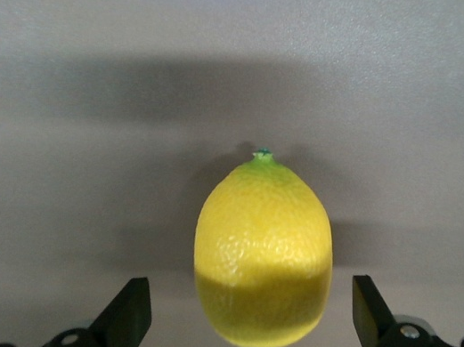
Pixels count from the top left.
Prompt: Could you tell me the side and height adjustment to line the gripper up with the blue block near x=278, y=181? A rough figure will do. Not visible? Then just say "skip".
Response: skip

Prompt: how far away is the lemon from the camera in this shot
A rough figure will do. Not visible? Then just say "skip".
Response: Roughly 13 centimeters.

